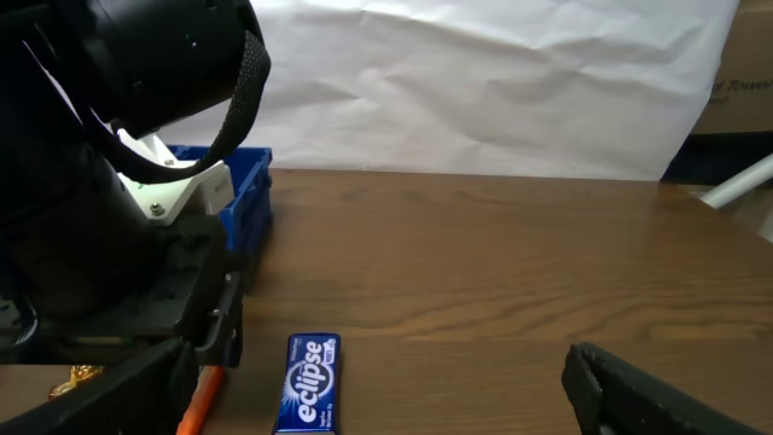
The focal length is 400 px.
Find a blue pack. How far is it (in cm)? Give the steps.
Pixel: (309, 390)
Edge pixels: (283, 382), (337, 384)
Size in the image = √((337 - 283)² + (384 - 382)²) = 54 px
Physical size ≈ 3.5 cm
Distance from the camera = focal length × physical size / size in the image = 400 × 3.5 / 54 = 25.9 cm
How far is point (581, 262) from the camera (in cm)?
44.7
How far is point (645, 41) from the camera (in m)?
0.549
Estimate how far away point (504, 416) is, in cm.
27.3
